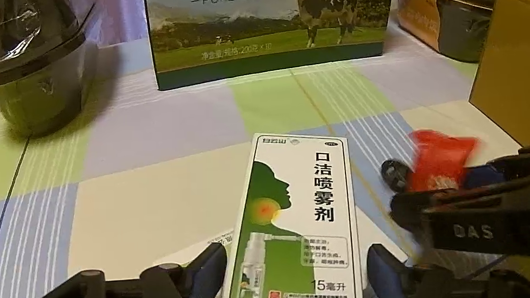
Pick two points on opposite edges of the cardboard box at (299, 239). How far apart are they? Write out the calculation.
Actual span ≈ 5.1 cm
Edges: (234, 237), (357, 241)
Apparent span = sqrt((357 - 234)^2 + (241 - 237)^2) = 123 px
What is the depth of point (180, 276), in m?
0.105
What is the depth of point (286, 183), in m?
0.169
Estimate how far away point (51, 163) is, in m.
0.259
